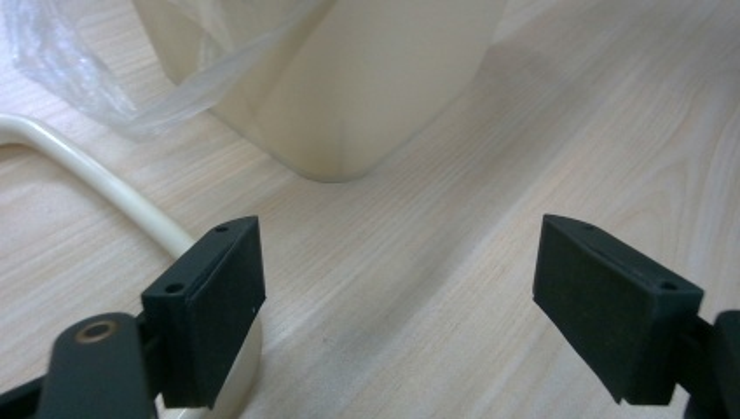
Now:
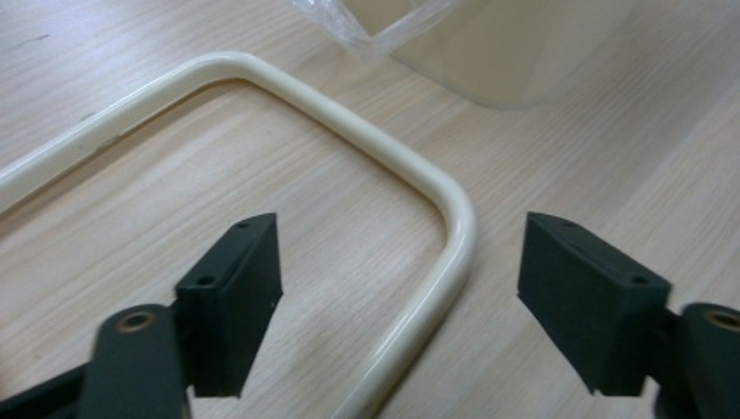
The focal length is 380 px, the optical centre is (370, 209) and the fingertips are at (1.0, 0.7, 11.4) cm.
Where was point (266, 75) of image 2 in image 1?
[44, 144]
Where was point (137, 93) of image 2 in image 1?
out of view
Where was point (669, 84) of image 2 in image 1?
[499, 155]
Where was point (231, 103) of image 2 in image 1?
[11, 172]
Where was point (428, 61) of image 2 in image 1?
[249, 128]
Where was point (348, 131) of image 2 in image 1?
[131, 214]
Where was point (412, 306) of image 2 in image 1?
out of view
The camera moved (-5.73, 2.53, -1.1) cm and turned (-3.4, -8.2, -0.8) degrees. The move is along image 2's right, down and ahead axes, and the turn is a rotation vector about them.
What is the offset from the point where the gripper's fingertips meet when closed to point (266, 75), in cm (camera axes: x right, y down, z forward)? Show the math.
Match in image 1: (44, 144)
Lens distortion: small
Corrected for the turn = (44, 144) rotated by (3.4, 8.2, 0.8) degrees = (127, 125)
Parallax in x = 127 - 266 = -139 px
Pixels from centre = 127 - 370 = -243 px
Depth = (focal length * move right - pixels from centre * move ahead) / parallax = (380 * (-5.73) - (-243) * (-1.1)) / (-139) = (-2177.4 - 267.3) / (-139) = -2444.7 / (-139) = 17.6 cm
Right of the camera = (x - centre x) * depth / focal length = (266 - 370) * 17.6 / 380 = -4.8 cm
Down from the camera = (y - centre y) * depth / focal length = (75 - 209) * 17.6 / 380 = -6.2 cm
From the fingertips = (right, down, depth) - fingertips = (-4.8, -6.2, 17.6) - (1.0, 0.7, 11.4) = (-5.8, -6.9, 6.2) cm
Would closing now pinch that exact spot? no
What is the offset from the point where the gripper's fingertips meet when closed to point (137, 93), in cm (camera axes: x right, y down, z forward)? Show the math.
Match in image 1: out of view, so can't triangulate
Depth: about 17.4 cm
Right of the camera: about -10.8 cm
Down from the camera: about -5.4 cm
From the fingertips = (right, down, depth) - fingertips = (-10.8, -5.4, 17.4) - (1.0, 0.7, 11.4) = (-11.8, -6.1, 6.0) cm
Would closing now pinch that exact spot? no
